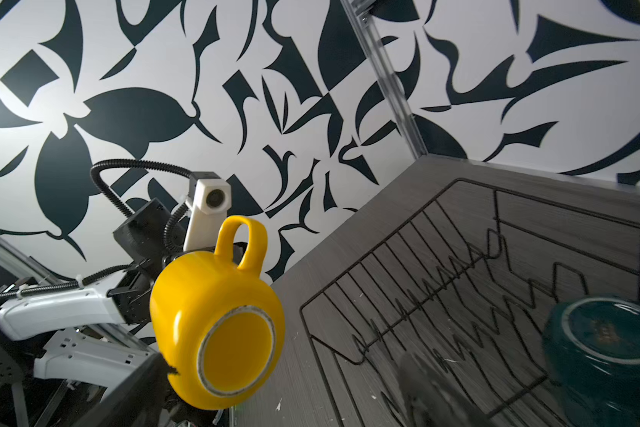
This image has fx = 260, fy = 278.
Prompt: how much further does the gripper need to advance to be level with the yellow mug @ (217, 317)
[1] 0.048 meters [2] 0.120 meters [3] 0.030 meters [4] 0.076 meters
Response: 1

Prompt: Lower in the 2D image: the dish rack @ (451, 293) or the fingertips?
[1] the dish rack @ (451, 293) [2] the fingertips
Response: 2

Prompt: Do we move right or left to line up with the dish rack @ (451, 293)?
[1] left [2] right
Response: 2

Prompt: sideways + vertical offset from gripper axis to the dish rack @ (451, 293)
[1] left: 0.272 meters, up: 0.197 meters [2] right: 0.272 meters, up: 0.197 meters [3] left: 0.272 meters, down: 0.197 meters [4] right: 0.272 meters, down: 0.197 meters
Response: 4

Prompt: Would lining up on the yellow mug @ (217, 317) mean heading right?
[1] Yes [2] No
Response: 2

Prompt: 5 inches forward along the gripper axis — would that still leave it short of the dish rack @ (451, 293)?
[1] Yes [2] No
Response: 1

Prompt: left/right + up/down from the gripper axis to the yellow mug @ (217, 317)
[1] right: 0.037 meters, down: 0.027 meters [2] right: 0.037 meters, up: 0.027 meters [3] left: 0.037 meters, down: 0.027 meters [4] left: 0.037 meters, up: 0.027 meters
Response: 3

